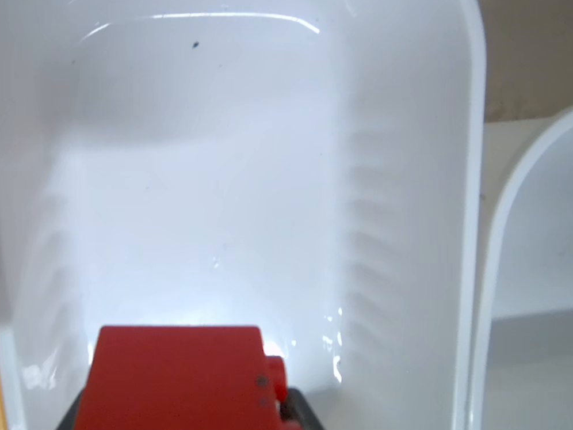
Along the camera's viewing axis, the spot at pixel [187, 318] is 0.19 m out.
The distance between the lens and the spot at pixel [170, 19] is 0.15 m.
From the viewpoint of this photo, the spot at pixel [395, 125] is 0.17 m away.
Going straight from the spot at pixel [547, 396] to the spot at pixel [214, 267] covers 0.21 m.
In this image, the depth of the spot at pixel [214, 267] is roughly 0.19 m.
Looking through the camera, the spot at pixel [198, 1] is about 0.15 m away.
